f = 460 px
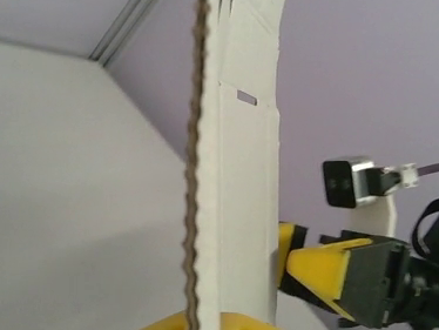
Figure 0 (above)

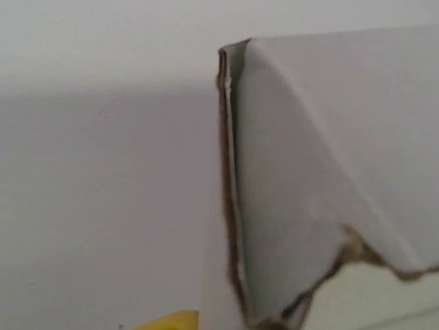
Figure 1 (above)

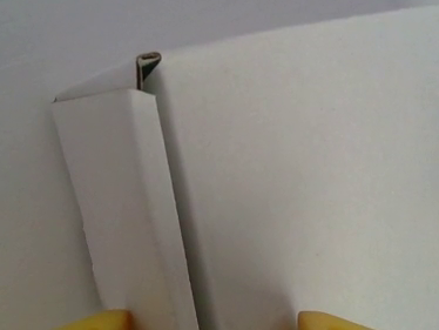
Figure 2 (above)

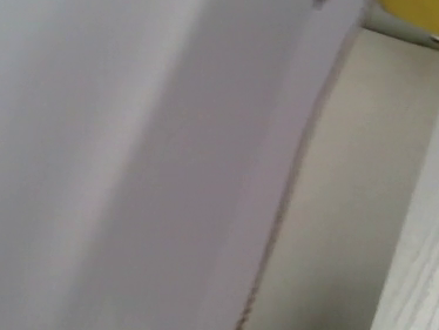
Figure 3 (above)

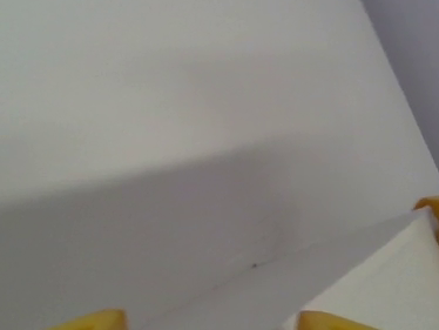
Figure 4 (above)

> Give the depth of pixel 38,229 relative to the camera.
The camera is 168 mm from pixel 38,229.
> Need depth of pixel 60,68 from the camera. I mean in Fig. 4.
It's roughly 200 mm from the lens.
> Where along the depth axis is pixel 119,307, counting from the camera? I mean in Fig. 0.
About 465 mm from the camera.
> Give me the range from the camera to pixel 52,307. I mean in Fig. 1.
173 mm from the camera.
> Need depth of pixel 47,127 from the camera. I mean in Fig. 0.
I'd estimate 609 mm.
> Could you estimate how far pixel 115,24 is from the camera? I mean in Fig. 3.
Roughly 248 mm from the viewpoint.
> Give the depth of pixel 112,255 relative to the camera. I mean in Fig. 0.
Depth: 512 mm.
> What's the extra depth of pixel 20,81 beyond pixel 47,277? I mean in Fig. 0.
It's 213 mm farther away.
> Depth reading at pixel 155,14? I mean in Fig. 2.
Pixel 155,14 sits about 121 mm away.
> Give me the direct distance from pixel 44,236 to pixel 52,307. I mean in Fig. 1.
Just about 29 mm.
